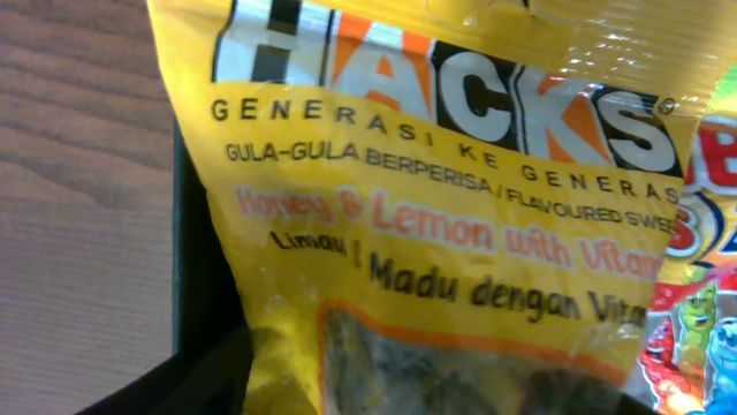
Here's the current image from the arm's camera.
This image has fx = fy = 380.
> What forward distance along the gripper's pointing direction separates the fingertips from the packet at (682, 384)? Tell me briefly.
The packet at (682, 384): 0.4 inches.
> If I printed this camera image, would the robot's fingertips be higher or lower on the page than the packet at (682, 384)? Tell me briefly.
In the camera image, the robot's fingertips appear higher than the packet at (682, 384).
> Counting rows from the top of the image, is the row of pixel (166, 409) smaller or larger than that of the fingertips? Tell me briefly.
The row number is larger for pixel (166, 409).
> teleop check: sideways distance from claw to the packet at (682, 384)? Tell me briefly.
3.8 inches to the right or so.
